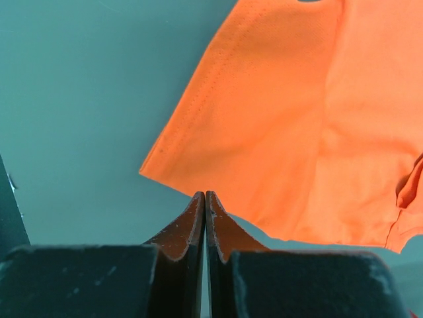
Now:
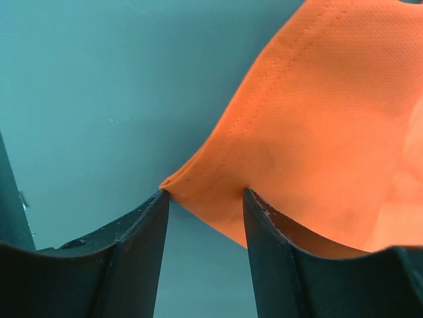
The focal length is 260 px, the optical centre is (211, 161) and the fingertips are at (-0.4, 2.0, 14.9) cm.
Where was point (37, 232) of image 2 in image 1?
[26, 212]
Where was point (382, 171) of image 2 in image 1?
[312, 130]
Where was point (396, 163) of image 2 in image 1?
[321, 122]
